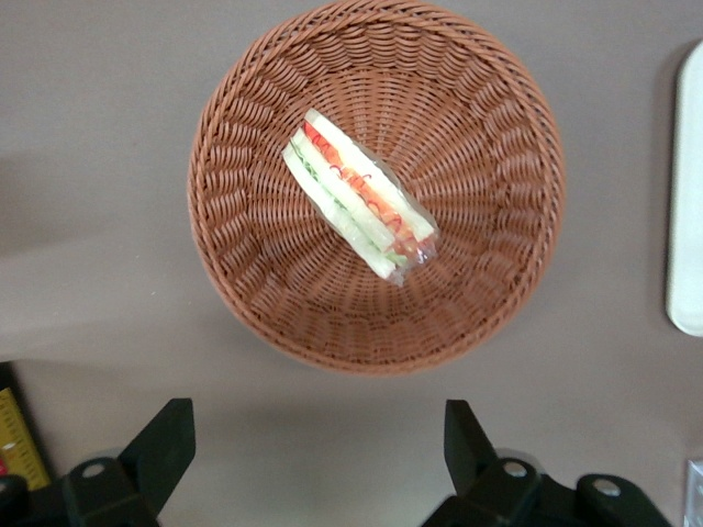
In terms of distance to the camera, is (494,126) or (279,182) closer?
(494,126)

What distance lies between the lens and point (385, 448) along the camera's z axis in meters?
0.459

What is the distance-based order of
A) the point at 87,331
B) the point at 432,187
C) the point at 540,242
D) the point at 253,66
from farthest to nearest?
1. the point at 87,331
2. the point at 432,187
3. the point at 540,242
4. the point at 253,66

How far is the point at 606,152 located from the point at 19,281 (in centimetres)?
56.0

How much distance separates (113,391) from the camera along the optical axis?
17.53 inches

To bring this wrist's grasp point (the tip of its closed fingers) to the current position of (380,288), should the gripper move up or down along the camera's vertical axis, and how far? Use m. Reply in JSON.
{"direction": "up", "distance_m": 0.035}

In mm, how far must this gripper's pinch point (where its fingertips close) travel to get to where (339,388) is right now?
284

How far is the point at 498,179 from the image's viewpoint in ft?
1.176

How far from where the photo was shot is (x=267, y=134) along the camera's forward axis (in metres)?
0.359

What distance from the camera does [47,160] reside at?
1.245 ft

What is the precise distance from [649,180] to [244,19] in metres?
0.373

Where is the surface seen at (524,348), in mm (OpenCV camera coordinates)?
(169, 79, 422)

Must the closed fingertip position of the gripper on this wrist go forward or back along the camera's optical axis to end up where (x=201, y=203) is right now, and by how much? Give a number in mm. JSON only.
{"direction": "forward", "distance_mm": 167}

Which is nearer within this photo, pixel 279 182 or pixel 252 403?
pixel 279 182

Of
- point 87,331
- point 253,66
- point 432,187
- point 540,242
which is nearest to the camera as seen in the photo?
point 253,66

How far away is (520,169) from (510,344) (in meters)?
0.176

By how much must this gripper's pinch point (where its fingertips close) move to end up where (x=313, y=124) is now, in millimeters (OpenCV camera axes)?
(-19, -163, 160)

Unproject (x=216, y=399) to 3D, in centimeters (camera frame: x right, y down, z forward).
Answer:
(-14.4, 13.6, 44.6)

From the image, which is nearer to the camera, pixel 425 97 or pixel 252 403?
pixel 425 97

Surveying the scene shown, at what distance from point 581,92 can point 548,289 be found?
6.86 inches

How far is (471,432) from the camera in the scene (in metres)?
0.122

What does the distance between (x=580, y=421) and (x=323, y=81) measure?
16.53 inches

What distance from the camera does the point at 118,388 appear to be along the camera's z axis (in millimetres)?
444

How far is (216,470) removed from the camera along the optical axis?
1.549ft

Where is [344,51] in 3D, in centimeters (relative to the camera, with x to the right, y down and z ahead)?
(-0.8, -16.5, 32.1)

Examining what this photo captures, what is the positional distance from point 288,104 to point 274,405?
297 mm

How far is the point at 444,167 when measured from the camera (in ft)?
1.179
